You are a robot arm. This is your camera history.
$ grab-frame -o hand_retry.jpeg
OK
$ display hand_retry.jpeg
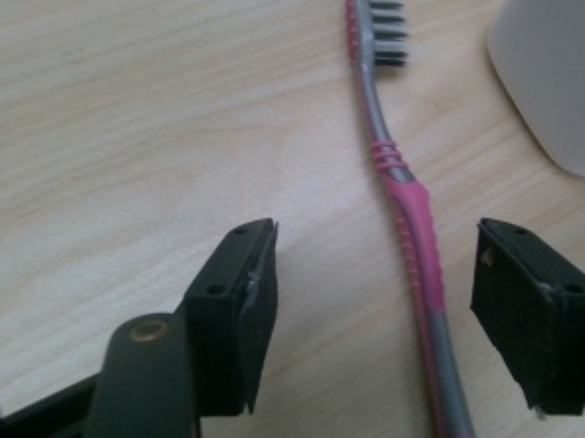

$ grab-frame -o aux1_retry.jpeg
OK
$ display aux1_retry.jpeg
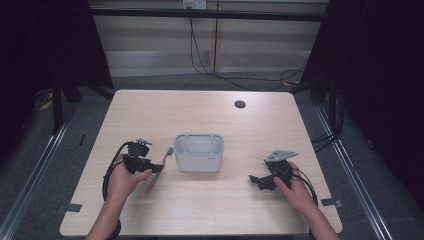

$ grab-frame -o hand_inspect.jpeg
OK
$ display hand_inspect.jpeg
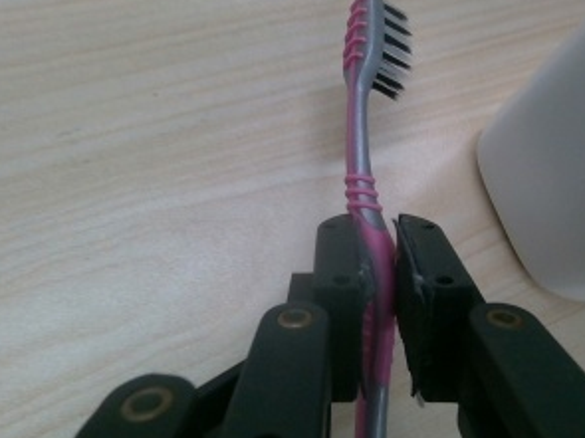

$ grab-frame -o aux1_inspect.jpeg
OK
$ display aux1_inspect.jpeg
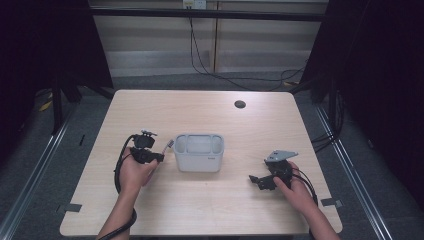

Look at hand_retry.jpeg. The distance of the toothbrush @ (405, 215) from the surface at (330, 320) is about 37 mm.
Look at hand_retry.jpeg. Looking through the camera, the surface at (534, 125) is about 132 mm away.
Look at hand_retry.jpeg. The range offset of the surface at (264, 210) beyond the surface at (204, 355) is 58 mm.
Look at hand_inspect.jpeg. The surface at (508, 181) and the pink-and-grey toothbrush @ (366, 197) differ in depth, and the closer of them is the pink-and-grey toothbrush @ (366, 197).
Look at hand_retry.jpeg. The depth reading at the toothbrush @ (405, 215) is 122 mm.
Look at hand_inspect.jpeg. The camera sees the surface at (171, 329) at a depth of 129 mm.
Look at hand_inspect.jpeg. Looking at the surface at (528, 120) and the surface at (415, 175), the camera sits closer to the surface at (528, 120).
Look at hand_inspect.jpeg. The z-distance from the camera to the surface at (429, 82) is 155 mm.
